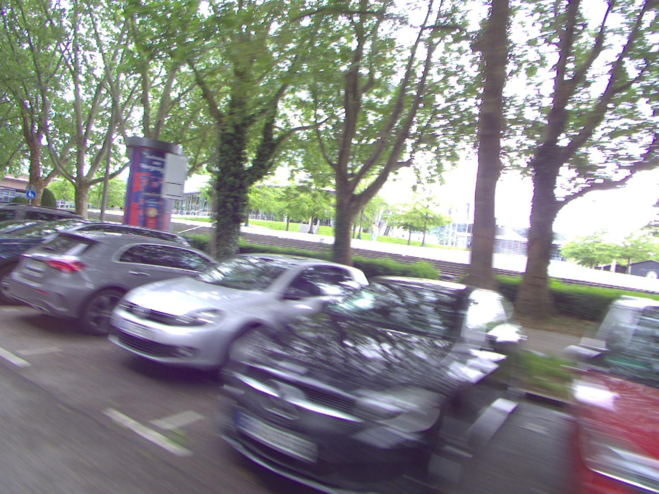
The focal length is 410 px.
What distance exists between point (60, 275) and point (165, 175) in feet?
21.8

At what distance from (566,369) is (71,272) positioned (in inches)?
306

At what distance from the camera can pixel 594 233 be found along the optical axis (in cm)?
6796

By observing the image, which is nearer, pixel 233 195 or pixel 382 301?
pixel 382 301

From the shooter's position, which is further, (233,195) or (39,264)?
(233,195)

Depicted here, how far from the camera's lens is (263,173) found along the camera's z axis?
2102cm

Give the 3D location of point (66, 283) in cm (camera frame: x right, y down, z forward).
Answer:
(-345, 47, 551)

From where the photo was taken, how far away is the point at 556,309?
529 inches

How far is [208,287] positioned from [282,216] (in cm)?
5348

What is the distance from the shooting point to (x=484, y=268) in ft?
21.5

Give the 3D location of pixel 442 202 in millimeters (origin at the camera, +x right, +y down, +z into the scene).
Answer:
(12382, -4656, 43882)

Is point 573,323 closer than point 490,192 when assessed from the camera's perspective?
No

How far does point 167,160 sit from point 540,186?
36.4ft

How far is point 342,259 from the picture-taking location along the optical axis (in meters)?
16.3

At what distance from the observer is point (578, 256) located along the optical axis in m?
68.3

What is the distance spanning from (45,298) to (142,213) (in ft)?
24.7

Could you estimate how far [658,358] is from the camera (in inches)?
129

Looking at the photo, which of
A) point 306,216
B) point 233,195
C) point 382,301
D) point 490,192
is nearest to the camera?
point 382,301

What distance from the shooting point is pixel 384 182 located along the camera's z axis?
17.1 m

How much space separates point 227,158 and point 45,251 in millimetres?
14327

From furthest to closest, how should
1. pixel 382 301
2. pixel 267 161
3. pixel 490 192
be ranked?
1. pixel 267 161
2. pixel 490 192
3. pixel 382 301

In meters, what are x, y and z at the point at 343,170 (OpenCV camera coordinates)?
(0.57, -2.92, 16.19)

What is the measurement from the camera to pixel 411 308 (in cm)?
416
